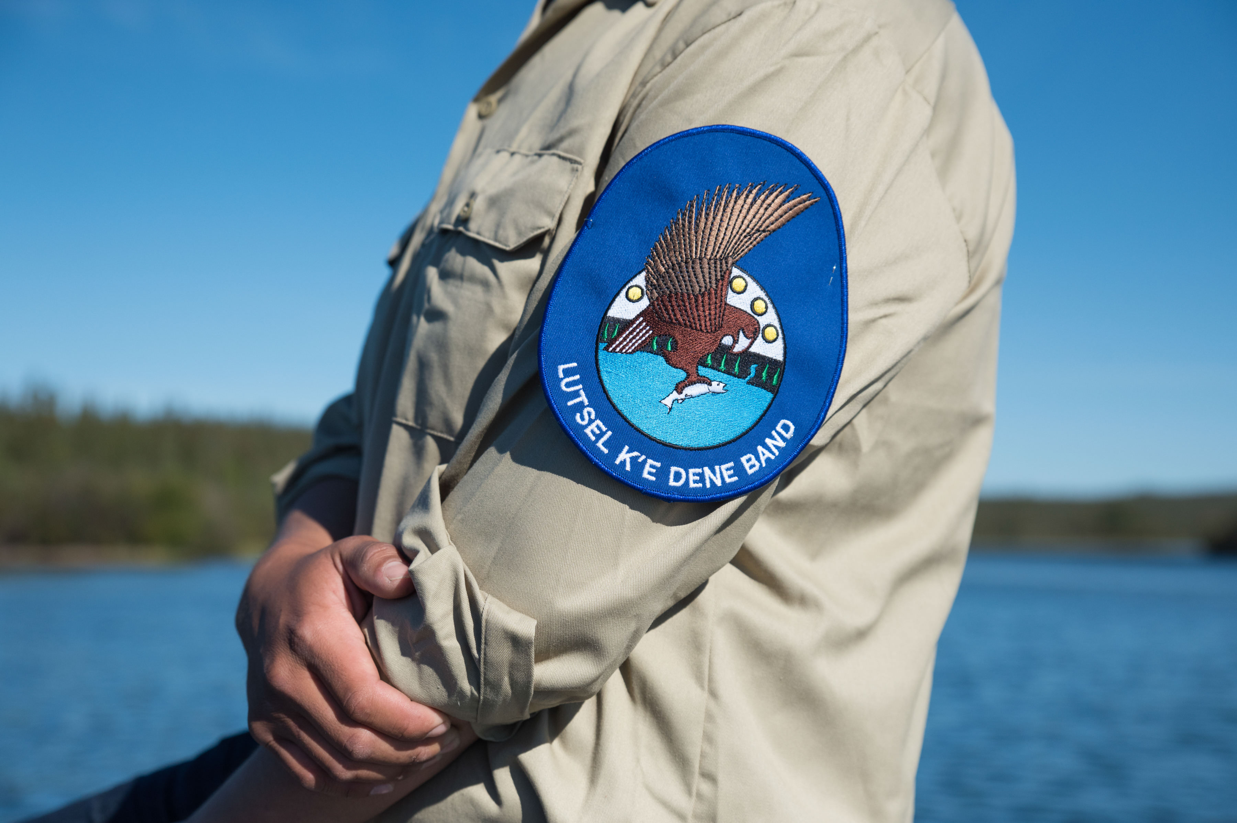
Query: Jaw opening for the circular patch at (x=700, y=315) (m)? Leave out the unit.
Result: 0.116
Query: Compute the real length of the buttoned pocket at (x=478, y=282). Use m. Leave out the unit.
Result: 0.134
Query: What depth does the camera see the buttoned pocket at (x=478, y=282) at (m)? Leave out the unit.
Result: 0.513
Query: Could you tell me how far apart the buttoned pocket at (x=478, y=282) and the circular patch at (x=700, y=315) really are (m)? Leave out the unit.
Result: 0.120
